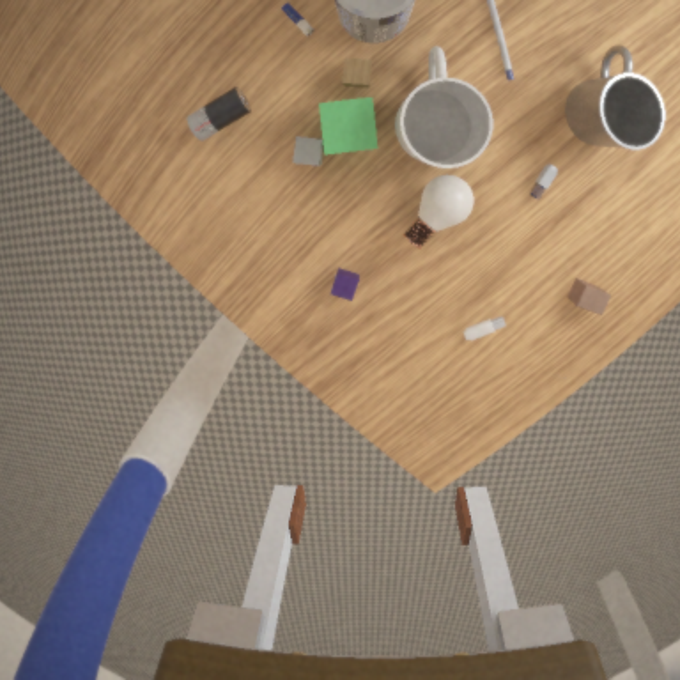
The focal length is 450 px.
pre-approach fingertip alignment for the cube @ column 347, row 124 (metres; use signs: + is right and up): (-0.032, 0.139)
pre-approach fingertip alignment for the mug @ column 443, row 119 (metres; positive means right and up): (0.065, 0.148)
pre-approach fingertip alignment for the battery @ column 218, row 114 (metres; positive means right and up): (-0.165, 0.161)
